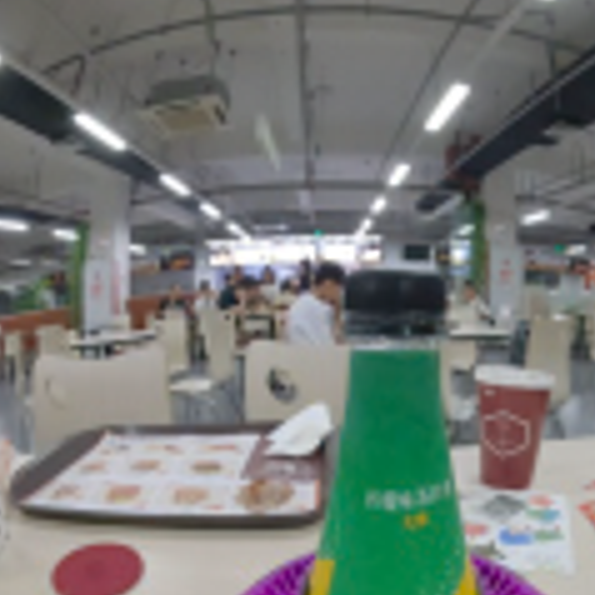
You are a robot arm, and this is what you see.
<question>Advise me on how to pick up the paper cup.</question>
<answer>Grip it gently around its sides and keep it upright, so it doesn't get crushed or spill.</answer>
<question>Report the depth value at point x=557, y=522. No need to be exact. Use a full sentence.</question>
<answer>The distance between the camera and point x=557, y=522 comes out to 31 cm.</answer>
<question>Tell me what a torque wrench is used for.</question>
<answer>It is used to tighten bolts or nuts to a specific torque.</answer>
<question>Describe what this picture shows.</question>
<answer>A green bottle with a black cap stands in front of a pale table holding a tray and a reddish paper cup, in a busy cafeteria with people seated in the background.</answer>
